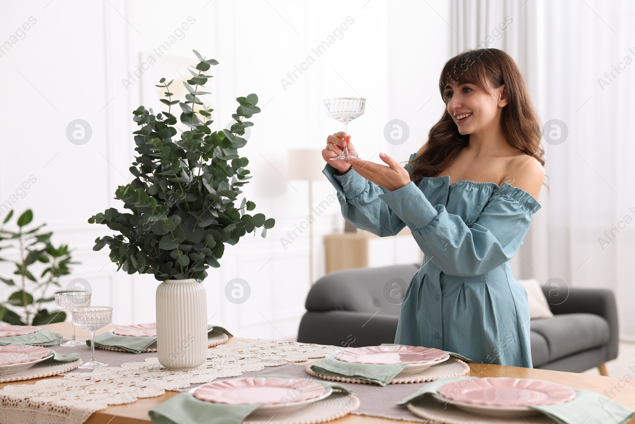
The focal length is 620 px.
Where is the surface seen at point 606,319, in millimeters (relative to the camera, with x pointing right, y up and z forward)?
(1900, -705, 4062)

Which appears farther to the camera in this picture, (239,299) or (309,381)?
(239,299)

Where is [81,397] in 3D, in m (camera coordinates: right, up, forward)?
(-0.43, -0.34, 1.13)

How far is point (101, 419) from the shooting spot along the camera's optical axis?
1.04m

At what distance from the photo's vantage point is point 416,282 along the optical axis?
1720 millimetres

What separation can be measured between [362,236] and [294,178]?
85cm

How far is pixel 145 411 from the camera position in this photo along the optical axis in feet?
3.42

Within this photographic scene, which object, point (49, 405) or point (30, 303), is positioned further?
point (30, 303)

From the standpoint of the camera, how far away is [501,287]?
5.24ft

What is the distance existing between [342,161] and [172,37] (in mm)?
3095

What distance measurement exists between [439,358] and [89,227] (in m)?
3.05

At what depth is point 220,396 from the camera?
3.42ft

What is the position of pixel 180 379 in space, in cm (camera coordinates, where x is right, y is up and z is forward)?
(-27, -33, 123)

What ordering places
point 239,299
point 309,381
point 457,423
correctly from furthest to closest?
point 239,299 → point 309,381 → point 457,423

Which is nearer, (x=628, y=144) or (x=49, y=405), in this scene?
(x=49, y=405)

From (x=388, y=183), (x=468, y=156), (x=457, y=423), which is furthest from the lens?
(x=468, y=156)

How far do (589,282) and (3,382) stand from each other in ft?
16.7

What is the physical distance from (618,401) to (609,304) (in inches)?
131

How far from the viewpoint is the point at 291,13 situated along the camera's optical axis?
5.25m

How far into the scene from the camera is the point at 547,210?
553 centimetres

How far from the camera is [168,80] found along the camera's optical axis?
4.15m

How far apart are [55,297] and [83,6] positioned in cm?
276

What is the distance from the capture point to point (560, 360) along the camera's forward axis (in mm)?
3615
